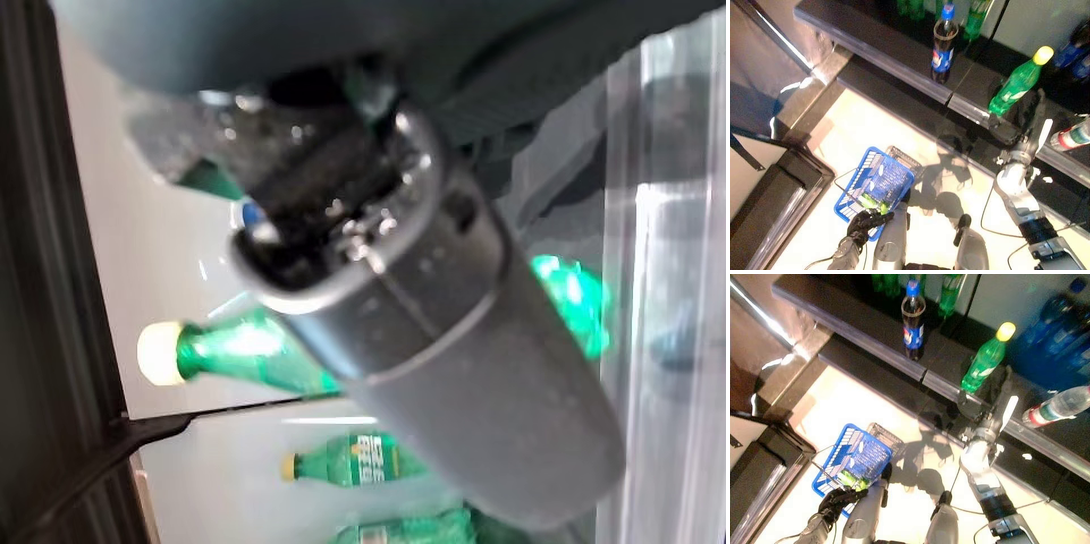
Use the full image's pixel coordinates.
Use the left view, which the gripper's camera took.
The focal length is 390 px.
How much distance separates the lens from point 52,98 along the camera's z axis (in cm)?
54.5

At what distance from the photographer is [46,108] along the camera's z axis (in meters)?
0.538

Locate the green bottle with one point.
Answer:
(229, 351)

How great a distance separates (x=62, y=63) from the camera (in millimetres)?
553

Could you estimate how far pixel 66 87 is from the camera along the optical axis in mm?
557
